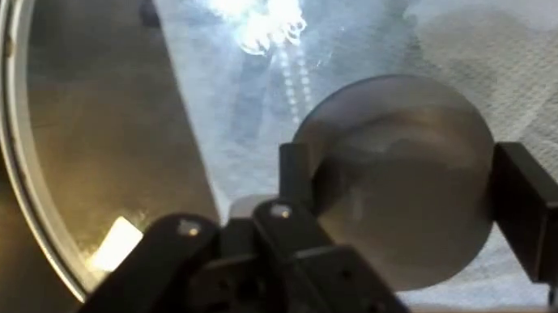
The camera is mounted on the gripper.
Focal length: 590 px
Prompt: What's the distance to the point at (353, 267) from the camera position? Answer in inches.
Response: It's about 3.9 inches away.

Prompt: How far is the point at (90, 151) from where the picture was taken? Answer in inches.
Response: That's 13.3 inches.

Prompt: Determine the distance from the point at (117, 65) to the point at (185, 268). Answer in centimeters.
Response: About 22.6 centimeters apart.

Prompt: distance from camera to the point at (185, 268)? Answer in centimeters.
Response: It's 10.8 centimeters away.

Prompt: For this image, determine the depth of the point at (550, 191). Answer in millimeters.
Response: The camera is 136 millimeters from the point at (550, 191).

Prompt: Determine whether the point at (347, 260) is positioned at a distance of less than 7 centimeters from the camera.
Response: No.

